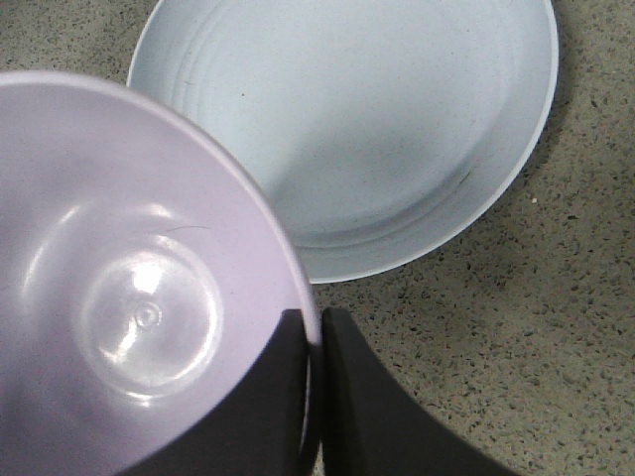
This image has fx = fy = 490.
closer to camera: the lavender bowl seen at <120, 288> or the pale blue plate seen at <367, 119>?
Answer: the lavender bowl
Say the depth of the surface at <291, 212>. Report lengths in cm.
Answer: around 25.1 cm
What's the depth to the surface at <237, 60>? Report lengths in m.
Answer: around 0.287 m
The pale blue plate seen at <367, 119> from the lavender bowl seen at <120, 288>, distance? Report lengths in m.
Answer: around 0.153 m
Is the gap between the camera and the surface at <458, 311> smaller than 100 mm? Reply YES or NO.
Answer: NO
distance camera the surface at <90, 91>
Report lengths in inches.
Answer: around 4.3 in
